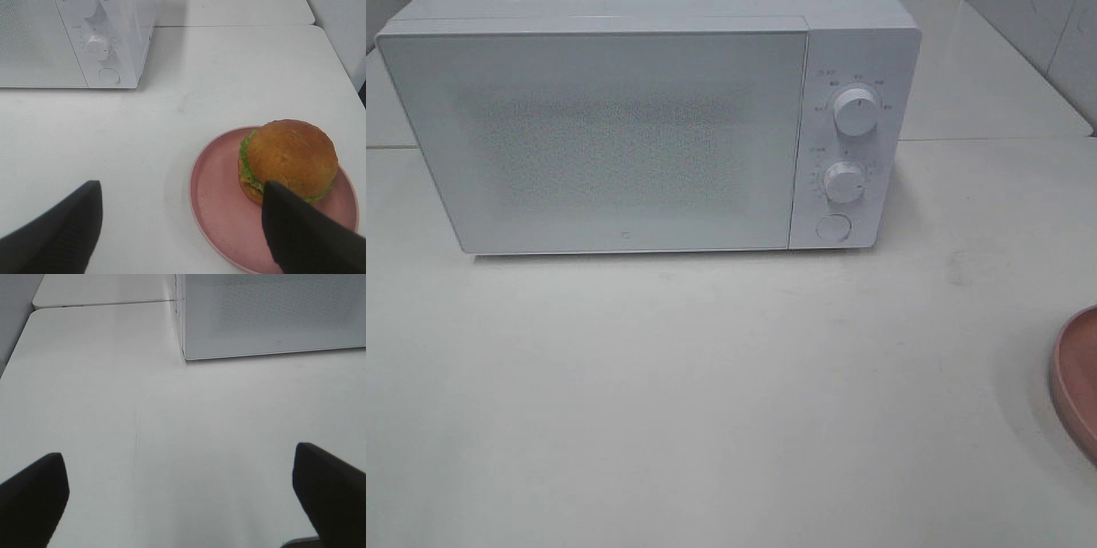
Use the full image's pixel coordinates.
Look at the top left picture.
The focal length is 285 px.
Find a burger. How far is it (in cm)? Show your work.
Position in the image: (291, 157)
Opposite edges: (238, 163), (337, 160)
Size in the image = √((337 − 238)² + (163 − 160)²) = 99 px
True size ≈ 11.7 cm
Depth = focal length × true size / size in the image = 285 × 11.7 / 99 = 33.7 cm
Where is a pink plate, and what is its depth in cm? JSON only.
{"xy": [220, 211], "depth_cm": 37.7}
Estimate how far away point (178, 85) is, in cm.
55.6
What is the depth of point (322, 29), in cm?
67.4
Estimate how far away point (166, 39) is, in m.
0.670
